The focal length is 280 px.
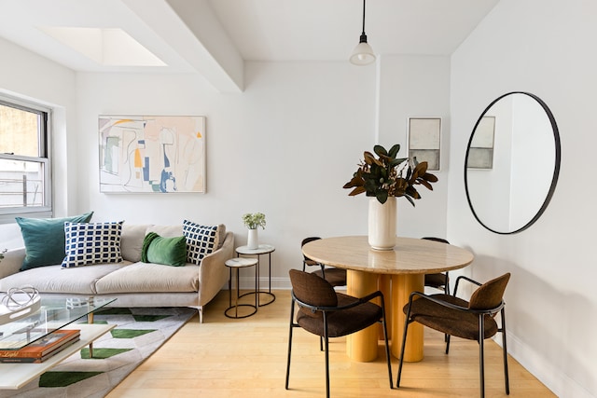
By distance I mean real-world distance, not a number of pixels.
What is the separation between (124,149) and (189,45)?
1778mm

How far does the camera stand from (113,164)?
11.1 ft

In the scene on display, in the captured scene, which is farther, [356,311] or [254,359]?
[254,359]

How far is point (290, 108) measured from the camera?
3.37m

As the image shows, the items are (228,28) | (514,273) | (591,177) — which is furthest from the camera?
(228,28)

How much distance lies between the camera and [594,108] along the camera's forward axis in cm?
150

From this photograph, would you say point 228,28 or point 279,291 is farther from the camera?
point 279,291

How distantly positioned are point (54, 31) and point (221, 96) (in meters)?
1.61

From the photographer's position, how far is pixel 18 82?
113 inches

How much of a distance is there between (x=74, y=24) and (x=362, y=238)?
308 centimetres

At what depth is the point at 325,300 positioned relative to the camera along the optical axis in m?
1.55

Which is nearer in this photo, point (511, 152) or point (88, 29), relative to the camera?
point (511, 152)

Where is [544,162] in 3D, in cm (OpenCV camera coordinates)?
(157, -23, 181)

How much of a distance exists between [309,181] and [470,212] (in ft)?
5.57

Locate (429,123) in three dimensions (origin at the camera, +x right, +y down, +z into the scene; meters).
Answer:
(1.44, -0.83, 3.12)

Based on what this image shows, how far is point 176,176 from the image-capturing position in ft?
11.1

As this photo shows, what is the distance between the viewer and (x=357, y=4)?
2.31 metres

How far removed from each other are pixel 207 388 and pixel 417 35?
3449mm

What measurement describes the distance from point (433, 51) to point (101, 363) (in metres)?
4.13

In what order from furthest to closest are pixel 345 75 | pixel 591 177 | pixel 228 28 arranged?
pixel 345 75, pixel 228 28, pixel 591 177

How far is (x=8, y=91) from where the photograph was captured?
282 centimetres

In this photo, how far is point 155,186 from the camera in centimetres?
339

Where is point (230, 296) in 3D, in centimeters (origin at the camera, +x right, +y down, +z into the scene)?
(-71, 103, 298)
